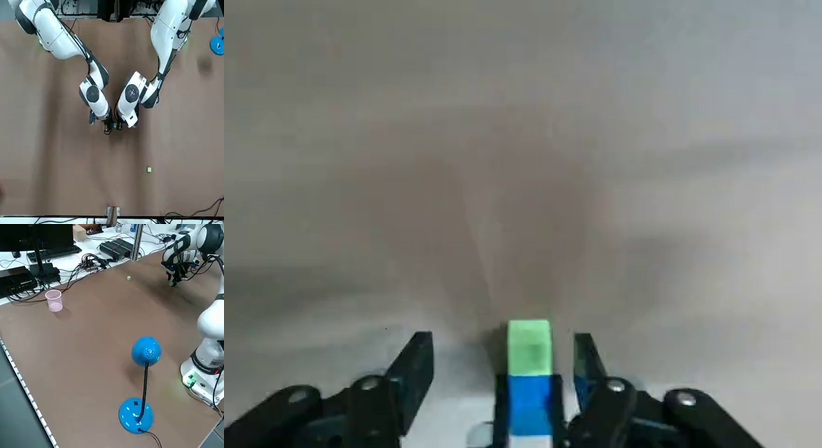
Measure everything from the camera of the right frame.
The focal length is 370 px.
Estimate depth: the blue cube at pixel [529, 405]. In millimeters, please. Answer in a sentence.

The camera sees the blue cube at pixel [529, 405] at a depth of 153 mm.

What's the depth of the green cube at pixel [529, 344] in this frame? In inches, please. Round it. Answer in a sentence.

The distance between the lens and the green cube at pixel [529, 344] is 6 in.

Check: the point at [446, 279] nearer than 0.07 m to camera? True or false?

False.

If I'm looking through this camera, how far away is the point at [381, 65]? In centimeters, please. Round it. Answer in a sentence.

The camera is separated from the point at [381, 65] by 15 cm.

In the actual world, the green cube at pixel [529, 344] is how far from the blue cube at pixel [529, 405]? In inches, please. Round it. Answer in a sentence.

The blue cube at pixel [529, 405] lies at a distance from the green cube at pixel [529, 344] of about 1 in.

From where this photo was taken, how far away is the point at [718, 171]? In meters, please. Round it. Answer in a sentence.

The depth of the point at [718, 171] is 0.16 m.

